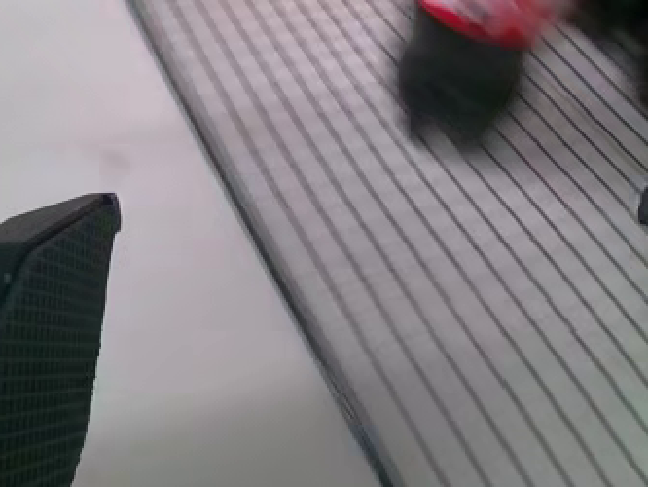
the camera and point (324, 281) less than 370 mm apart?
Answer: yes
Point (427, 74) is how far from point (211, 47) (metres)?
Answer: approximately 0.116 m
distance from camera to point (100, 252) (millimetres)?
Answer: approximately 93 mm
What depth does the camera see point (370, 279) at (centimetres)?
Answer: approximately 29.0 cm
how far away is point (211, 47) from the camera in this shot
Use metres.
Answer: approximately 0.361 m
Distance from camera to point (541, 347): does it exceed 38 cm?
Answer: no
